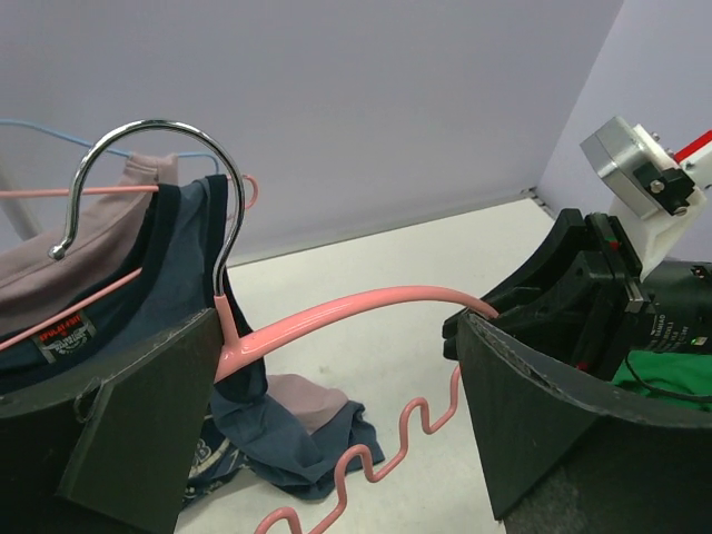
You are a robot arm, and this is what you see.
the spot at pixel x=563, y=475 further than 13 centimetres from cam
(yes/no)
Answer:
No.
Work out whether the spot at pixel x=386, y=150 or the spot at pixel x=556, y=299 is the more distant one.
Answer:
The spot at pixel x=386, y=150.
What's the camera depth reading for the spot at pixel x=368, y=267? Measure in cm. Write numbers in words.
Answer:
Eighty-four centimetres.
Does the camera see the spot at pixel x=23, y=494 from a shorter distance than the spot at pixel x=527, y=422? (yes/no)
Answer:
Yes.
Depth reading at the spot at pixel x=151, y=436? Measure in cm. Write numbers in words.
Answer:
Ten centimetres.
